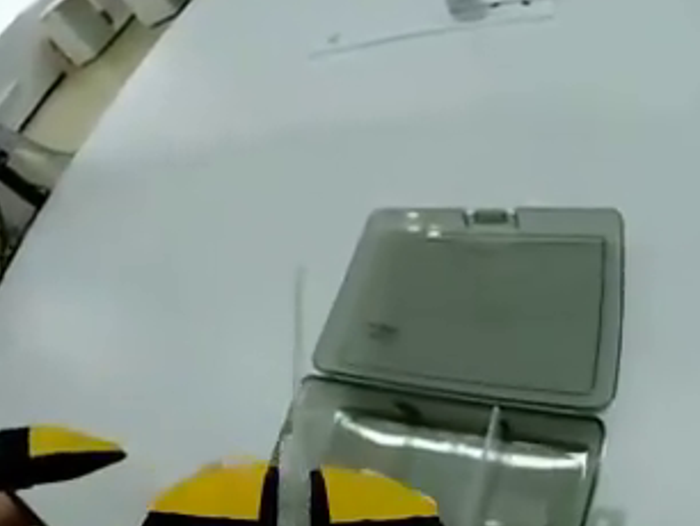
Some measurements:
Guess how far the spot at x=401, y=298 is from the lens.
Answer:
288mm
Work out how far the spot at x=323, y=339 is from the camera's viewpoint.
Answer:
280mm
Estimate depth: the spot at x=37, y=33.
Answer:
3864mm
Camera-to-spot at x=614, y=161 range?
Answer:
298mm
What is the direct line distance between the spot at x=650, y=12 and the spot at x=508, y=261?
Answer:
314mm
how far behind the spot at x=508, y=261, depth-wise, is the spot at x=650, y=12?
Answer:
76mm
